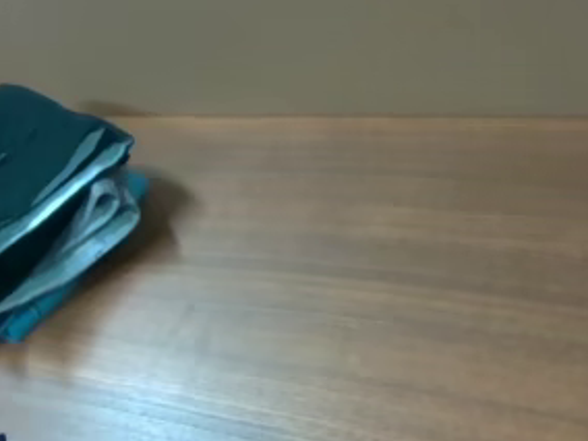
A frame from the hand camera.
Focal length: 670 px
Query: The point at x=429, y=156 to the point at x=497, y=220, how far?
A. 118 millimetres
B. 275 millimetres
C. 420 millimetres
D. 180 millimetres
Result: A
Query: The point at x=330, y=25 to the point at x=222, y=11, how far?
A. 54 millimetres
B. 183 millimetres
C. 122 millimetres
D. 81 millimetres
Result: C
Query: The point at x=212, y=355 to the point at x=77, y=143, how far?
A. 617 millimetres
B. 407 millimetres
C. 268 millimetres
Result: C
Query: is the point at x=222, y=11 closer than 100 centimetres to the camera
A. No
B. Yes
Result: B
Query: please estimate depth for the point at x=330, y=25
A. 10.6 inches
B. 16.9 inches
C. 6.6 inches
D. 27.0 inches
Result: D
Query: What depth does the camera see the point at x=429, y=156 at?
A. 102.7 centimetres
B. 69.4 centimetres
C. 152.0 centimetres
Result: B
